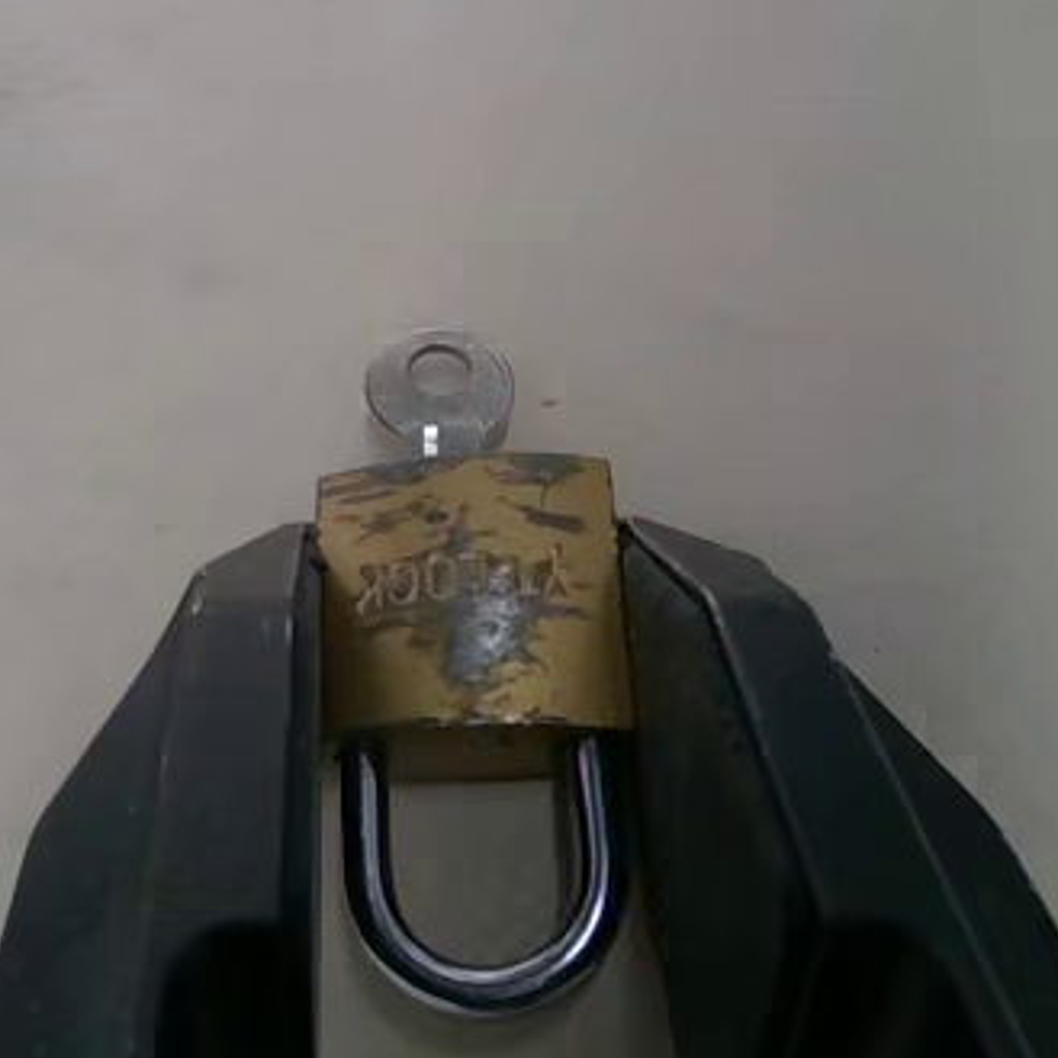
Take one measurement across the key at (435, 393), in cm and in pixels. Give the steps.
Real size ≈ 1.2 cm
Opposite edges: (364, 393), (512, 393)
Size in pixels = 512 - 364 = 148 px
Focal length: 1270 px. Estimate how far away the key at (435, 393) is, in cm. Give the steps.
Depth = focal length * real size / size in pixels = 1270 * 1.2 / 148 = 10.3 cm
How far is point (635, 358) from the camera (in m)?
0.106
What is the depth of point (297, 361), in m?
0.111
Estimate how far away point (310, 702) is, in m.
0.073
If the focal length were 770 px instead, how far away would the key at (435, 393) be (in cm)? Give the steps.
Depth = focal length * real size / size in pixels = 770 * 1.2 / 148 = 6.2 cm
